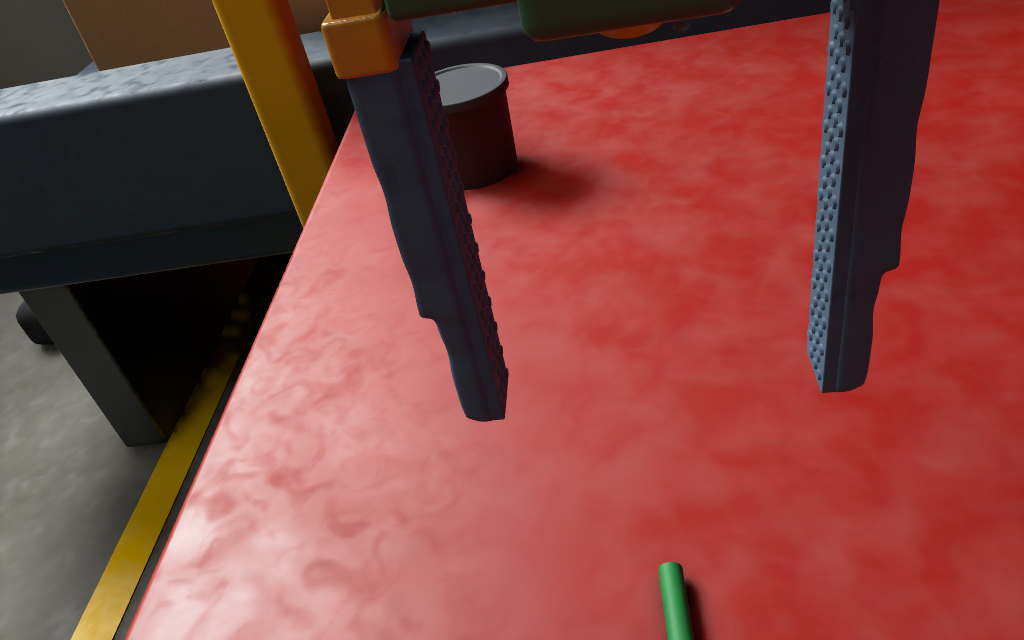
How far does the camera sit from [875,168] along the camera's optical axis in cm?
16.1

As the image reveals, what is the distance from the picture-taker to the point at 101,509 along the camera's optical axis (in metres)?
1.604

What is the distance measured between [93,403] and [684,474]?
1803 mm

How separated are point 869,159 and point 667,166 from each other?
584 mm

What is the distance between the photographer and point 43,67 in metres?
3.043

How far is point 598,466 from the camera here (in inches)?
18.42

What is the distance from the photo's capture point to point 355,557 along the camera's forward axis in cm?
44.8

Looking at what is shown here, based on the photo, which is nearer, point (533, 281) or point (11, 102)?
point (533, 281)

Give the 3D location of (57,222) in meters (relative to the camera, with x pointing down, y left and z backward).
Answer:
(-0.154, 0.717, -1.260)

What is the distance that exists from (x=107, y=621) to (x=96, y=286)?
62.0 cm

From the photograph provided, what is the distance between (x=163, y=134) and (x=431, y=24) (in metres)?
0.421

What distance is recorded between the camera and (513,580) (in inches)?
16.46

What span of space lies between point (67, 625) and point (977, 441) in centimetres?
148.4

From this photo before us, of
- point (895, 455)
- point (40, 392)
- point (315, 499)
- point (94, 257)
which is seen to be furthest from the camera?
point (40, 392)

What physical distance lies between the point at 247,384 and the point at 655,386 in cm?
29.8

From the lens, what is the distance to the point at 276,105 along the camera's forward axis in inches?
41.08

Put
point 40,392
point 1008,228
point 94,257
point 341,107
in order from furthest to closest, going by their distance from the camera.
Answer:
1. point 40,392
2. point 94,257
3. point 341,107
4. point 1008,228

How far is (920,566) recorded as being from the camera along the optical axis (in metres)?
0.383

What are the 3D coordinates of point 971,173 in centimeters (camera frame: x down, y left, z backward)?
(-11.6, -36.4, -63.2)

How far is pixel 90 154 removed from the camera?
3.885 ft

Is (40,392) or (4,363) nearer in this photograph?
(40,392)

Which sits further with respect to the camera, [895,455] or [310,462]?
[310,462]

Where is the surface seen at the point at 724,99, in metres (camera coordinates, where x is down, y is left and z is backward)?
(-0.225, -0.217, -0.815)
